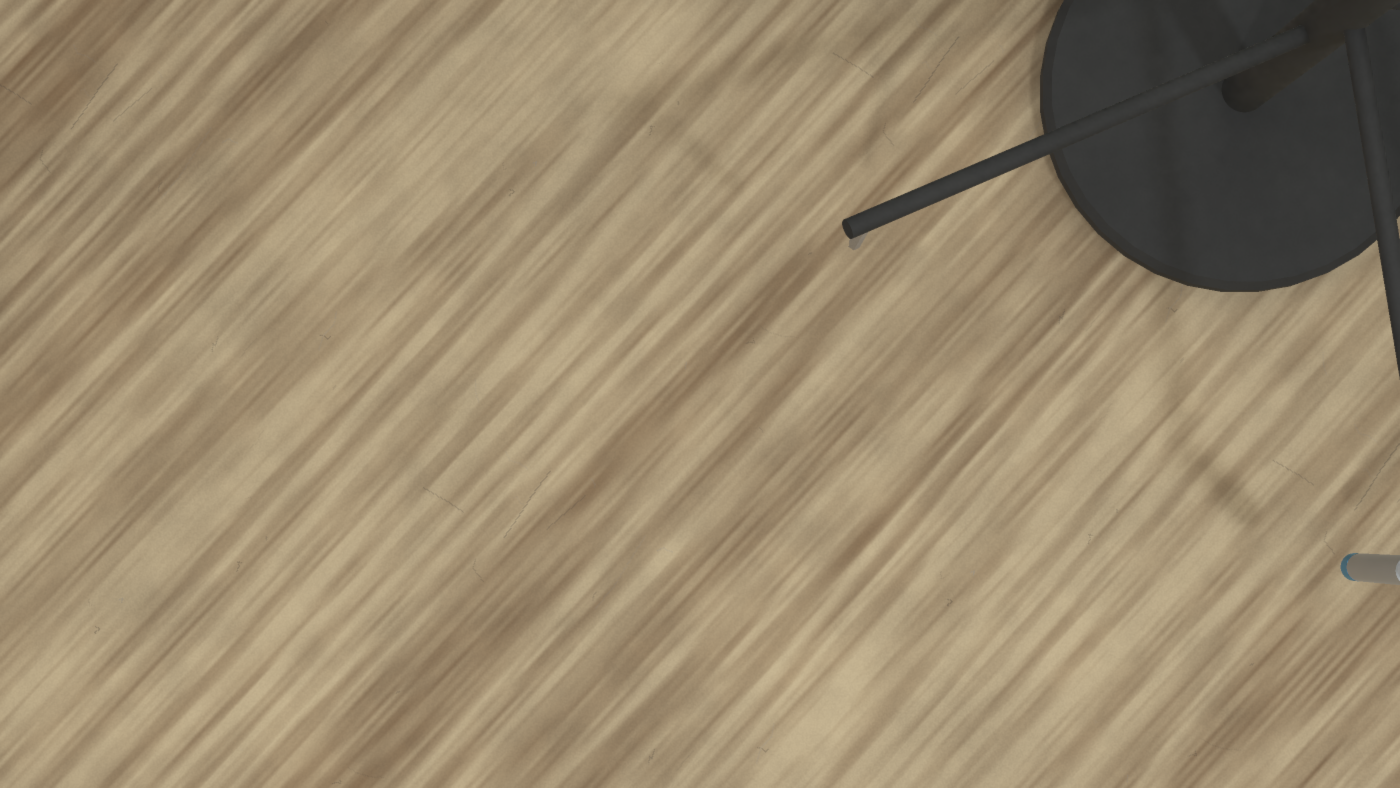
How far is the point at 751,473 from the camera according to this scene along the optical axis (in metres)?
0.889

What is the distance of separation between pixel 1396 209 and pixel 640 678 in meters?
0.336

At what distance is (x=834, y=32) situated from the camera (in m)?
0.899

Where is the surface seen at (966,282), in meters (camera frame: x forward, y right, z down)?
(0.893, 0.102, -0.043)

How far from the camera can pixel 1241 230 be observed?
2.888 ft

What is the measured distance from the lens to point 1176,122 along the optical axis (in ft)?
2.896

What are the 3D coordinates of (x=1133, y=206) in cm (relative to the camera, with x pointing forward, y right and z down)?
(88.1, 16.4, -7.1)

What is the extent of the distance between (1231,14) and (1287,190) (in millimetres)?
70

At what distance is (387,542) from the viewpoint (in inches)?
34.97

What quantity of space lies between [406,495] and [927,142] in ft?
0.791

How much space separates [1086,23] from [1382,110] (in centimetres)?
11.7

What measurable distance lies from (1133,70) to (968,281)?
0.101 metres

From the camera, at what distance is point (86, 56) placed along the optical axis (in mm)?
898

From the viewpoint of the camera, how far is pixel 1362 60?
28.84 inches

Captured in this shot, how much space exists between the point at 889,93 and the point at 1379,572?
0.874ft

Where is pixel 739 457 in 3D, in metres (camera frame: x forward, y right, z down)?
(0.890, 0.015, 0.024)

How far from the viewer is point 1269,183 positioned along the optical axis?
881mm

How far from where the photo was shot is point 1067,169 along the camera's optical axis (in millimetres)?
882
